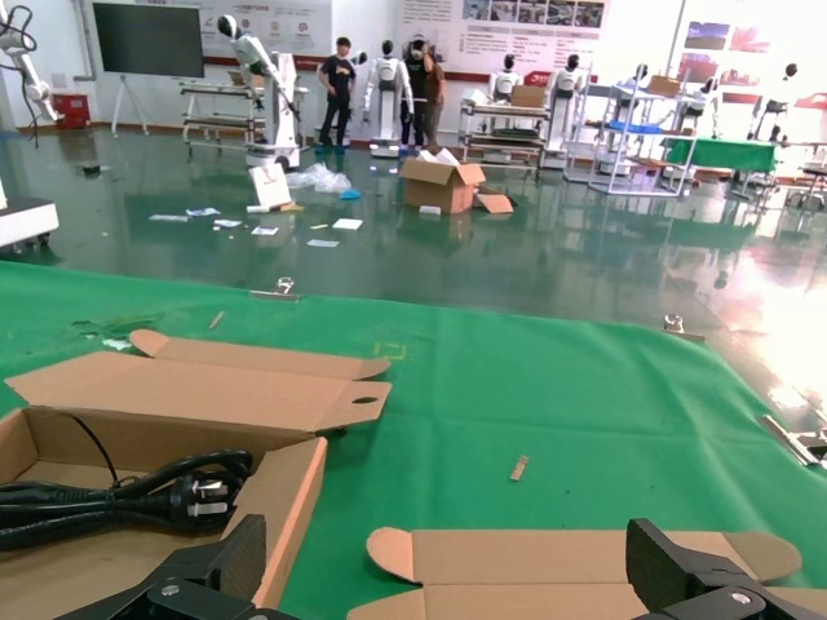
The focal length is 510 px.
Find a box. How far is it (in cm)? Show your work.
Position in the image: (434, 184)
Edges: (405, 183), (473, 189)
Apparent size = sqrt((473 - 405)**2 + (189 - 183)**2) = 68 px
Actual size ~ 56.8 cm
Distance = focal length * actual size / apparent size = 510 * 56.8 / 68 = 426.0 cm
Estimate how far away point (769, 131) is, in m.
4.923
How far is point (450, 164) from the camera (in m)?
4.037
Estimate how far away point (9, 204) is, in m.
2.589
